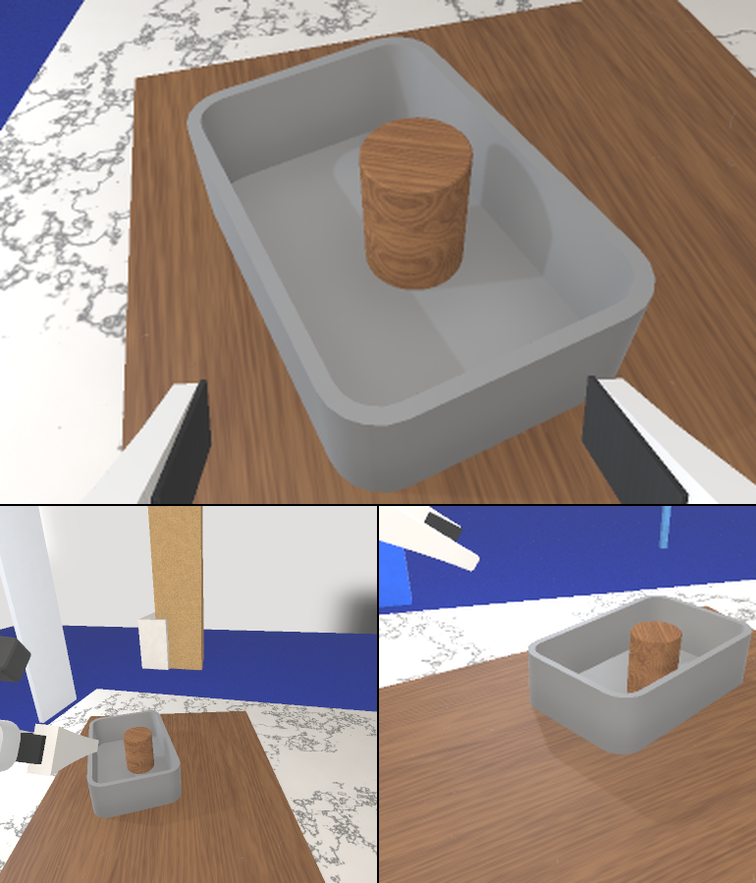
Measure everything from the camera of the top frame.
Input: How far am I from the cylinder at 416,200, measured at the fingertips? A rough figure will do.
Output: 20 centimetres.
Input: In the direction the gripper is pointing, how far off is the bin at 387,329? A rough figure will do.
Output: 22 centimetres.
